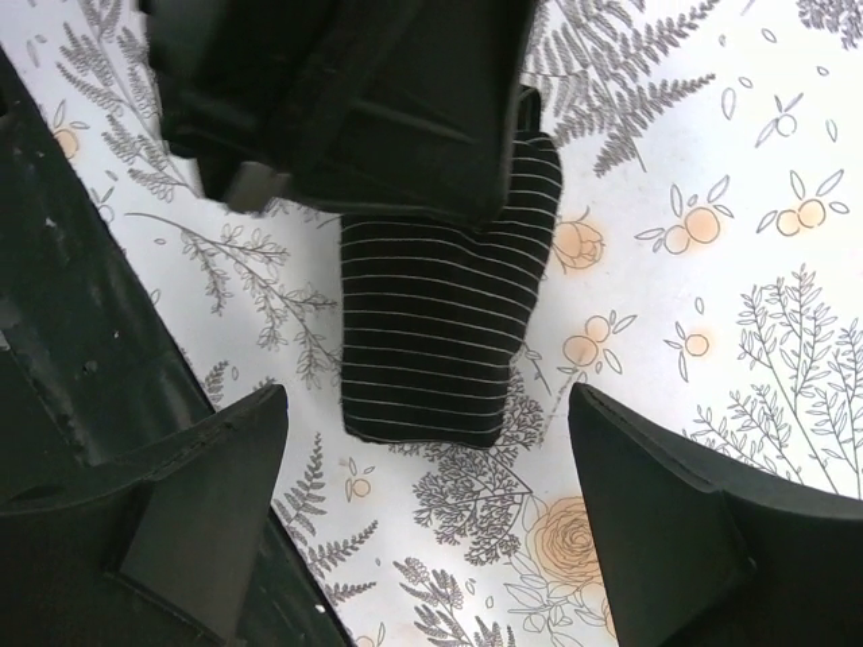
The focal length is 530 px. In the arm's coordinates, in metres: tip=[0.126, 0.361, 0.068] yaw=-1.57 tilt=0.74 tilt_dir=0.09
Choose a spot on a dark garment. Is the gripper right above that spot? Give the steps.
Dark garment: pixel (438, 293)
Going straight down, the gripper lands at: (427, 397)
Offset right in the image ≈ 0.003 m
Offset up in the image ≈ 0.029 m
Image right, in the arm's axes = (cos(yaw), sin(yaw)) = (cos(-1.57), sin(-1.57)) = (0.001, -1.000)
Image up, in the arm's axes = (-sin(yaw), cos(yaw)) = (1.000, 0.001)
Move = offset right × image right + offset up × image up = 0.003 × (0.001, -1.000) + 0.029 × (1.000, 0.001) = (0.029, -0.003) m
New position = tip + move = (0.126, 0.361) + (0.029, -0.003) = (0.155, 0.358) m
Length of the move = √(0.029² + (-0.003)²) = 0.029 m
Lined up (within 0.02 m)? 0.029 ≥ 0.02, so no
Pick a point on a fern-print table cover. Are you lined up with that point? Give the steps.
Fern-print table cover: pixel (703, 286)
Going straight down, the gripper lands at: (427, 397)
Offset right in the image ≈ 0.094 m
Offset up in the image ≈ 0.029 m
Image right, in the arm's axes = (cos(yaw), sin(yaw)) = (cos(-1.57), sin(-1.57)) = (0.001, -1.000)
Image up, in the arm's axes = (-sin(yaw), cos(yaw)) = (1.000, 0.001)
Move = offset right × image right + offset up × image up = 0.094 × (0.001, -1.000) + 0.029 × (1.000, 0.001) = (0.029, -0.094) m
New position = tip + move = (0.126, 0.361) + (0.029, -0.094) = (0.155, 0.267) m
Length of the move = √(0.029² + (-0.094)²) = 0.098 m
Lined up (within 0.02 m)? 0.098 ≥ 0.02, so no
